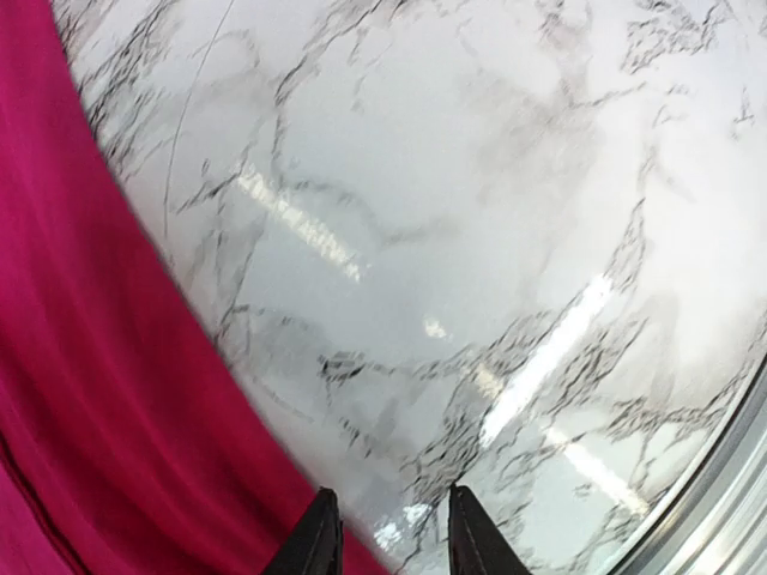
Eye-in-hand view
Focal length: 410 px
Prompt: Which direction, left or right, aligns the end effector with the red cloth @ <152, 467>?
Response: left

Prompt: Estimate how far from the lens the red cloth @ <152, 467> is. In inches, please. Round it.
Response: 4

